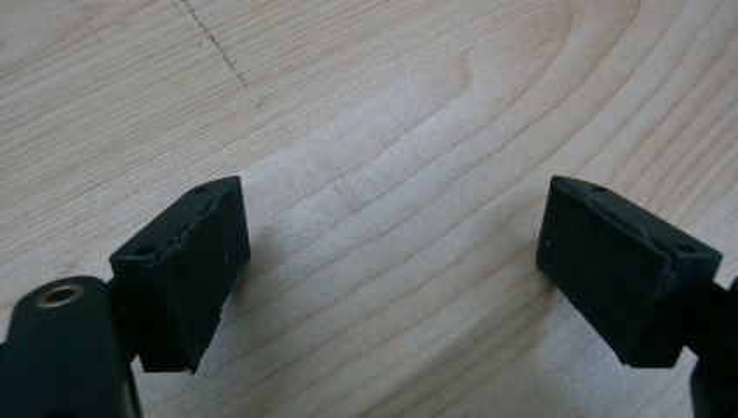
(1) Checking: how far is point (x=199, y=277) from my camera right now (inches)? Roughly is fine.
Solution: 3
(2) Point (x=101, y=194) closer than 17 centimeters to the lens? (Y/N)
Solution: Y
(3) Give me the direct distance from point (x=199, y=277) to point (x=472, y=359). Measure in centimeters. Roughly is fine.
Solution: 7
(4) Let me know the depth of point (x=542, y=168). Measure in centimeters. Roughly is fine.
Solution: 12
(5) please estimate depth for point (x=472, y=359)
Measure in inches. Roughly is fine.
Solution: 4
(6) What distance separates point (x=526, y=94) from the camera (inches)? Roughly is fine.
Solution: 5
